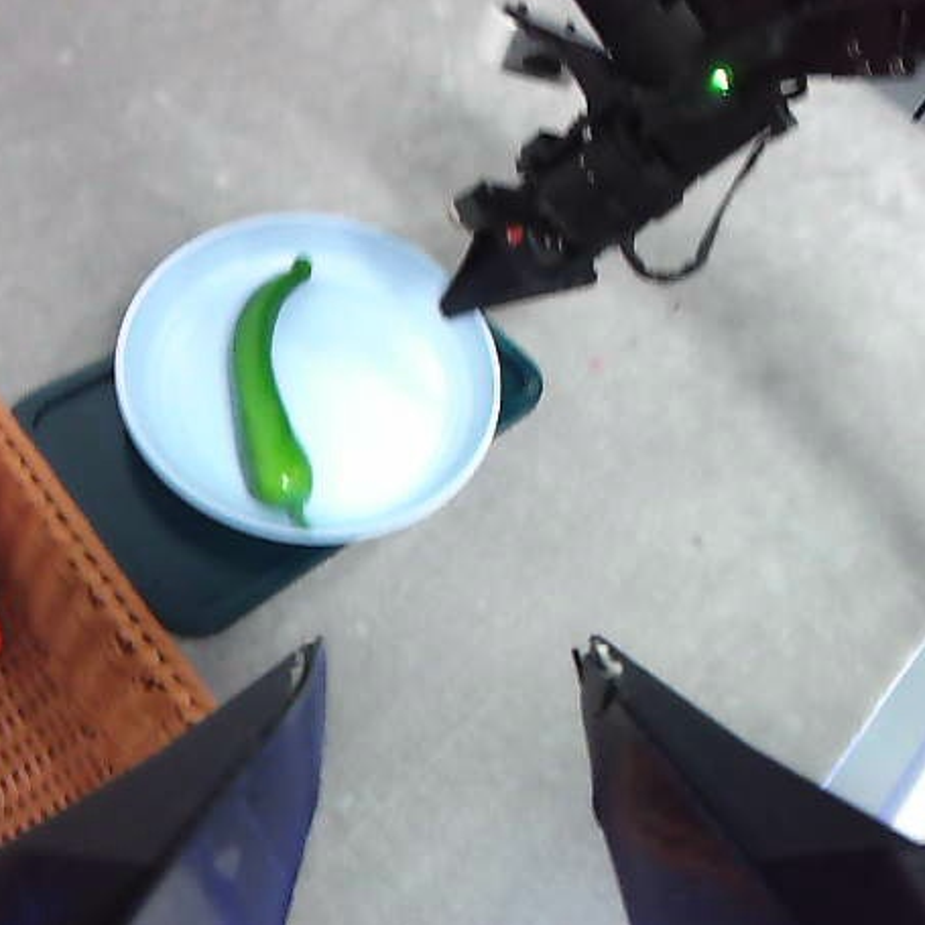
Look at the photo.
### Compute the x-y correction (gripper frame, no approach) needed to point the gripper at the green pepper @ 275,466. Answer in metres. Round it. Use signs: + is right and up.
(-0.09, -0.08)

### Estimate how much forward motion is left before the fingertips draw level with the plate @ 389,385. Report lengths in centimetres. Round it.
41

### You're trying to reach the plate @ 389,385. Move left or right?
left

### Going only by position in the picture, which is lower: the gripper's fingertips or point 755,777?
point 755,777

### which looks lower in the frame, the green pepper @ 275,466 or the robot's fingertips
the robot's fingertips

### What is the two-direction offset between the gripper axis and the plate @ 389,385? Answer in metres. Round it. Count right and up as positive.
(-0.04, -0.06)

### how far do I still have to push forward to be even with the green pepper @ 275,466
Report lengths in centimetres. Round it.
32

